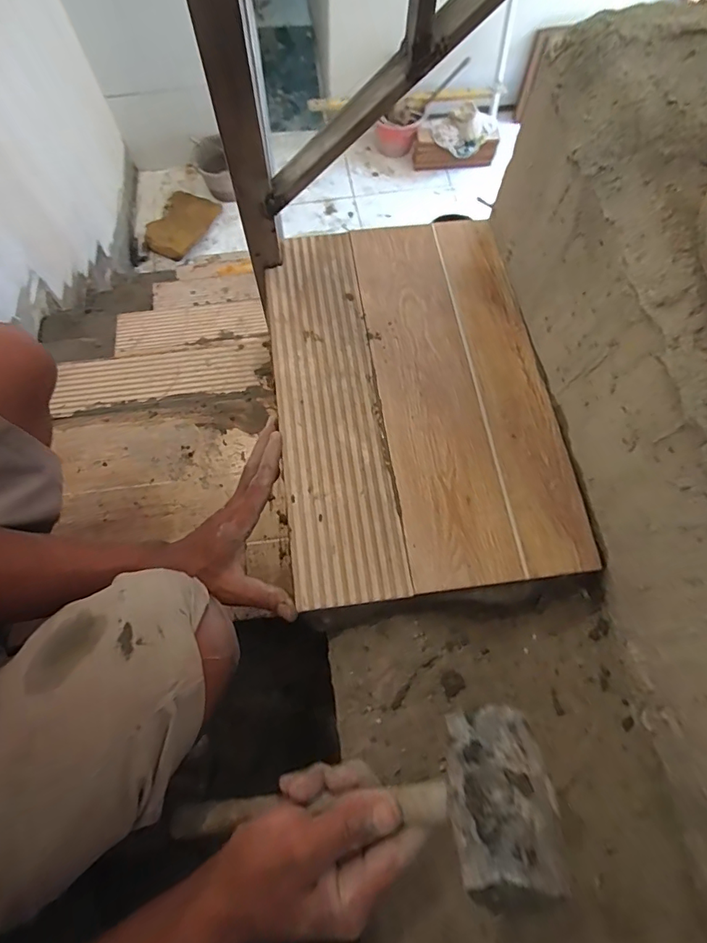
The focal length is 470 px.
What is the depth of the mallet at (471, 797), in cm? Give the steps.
Edges: (171, 838), (555, 790)
Physical size ≈ 26.4 cm
Size in the image = sqrt((555 - 171)^2 + (838 - 790)^2) = 387 px
Depth = focal length * physical size / size in the image = 470 * 26.4 / 387 = 32.1 cm
